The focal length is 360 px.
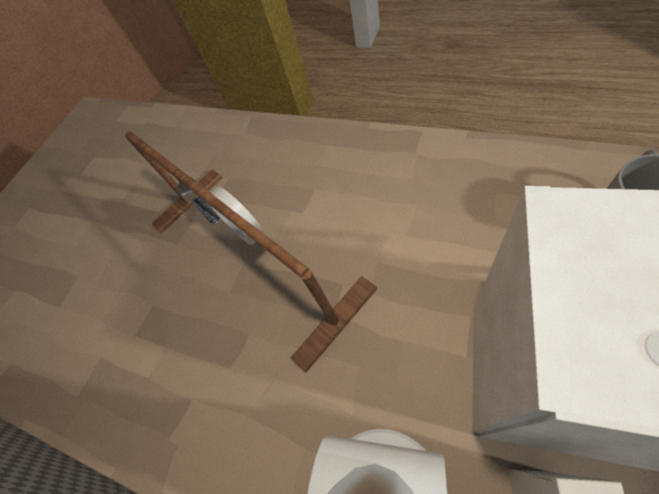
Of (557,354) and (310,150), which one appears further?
(310,150)

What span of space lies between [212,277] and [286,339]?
0.181 metres

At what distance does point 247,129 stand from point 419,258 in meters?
0.477

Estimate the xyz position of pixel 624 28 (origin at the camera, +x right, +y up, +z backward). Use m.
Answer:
(1.376, 1.019, -1.697)

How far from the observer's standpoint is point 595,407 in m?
0.200

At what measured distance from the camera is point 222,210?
1.471 feet

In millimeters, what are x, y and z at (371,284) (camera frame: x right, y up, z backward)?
(64, -56, -547)

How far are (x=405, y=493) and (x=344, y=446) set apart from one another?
0.273ft

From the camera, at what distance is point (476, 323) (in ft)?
1.550

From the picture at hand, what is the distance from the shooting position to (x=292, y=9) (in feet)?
7.766

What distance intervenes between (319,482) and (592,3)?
8.070 feet

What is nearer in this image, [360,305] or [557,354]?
[557,354]

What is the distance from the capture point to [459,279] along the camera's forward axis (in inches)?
21.09

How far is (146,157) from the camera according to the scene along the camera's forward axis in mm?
603

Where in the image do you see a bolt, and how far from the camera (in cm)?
[198,202], 57.5 cm

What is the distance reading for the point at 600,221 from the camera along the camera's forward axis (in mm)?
250

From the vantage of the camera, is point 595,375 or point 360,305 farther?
point 360,305

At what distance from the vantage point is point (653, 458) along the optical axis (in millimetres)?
283
